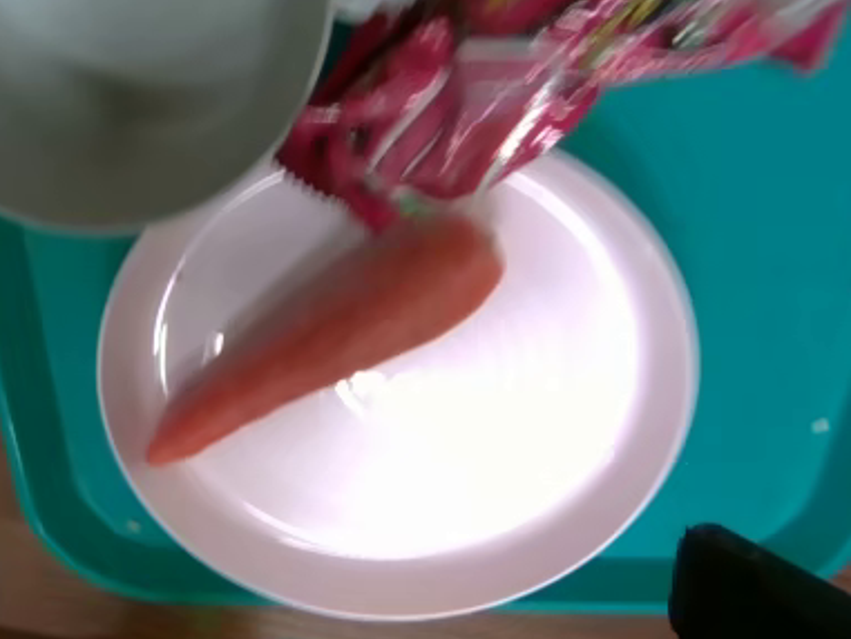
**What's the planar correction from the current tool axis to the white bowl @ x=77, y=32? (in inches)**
Left: 2.8 in, up: 1.9 in.

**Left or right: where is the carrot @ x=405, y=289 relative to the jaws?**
Right.

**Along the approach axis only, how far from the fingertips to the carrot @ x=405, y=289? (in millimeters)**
About 112 mm.

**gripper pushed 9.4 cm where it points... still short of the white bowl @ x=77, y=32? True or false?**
True.

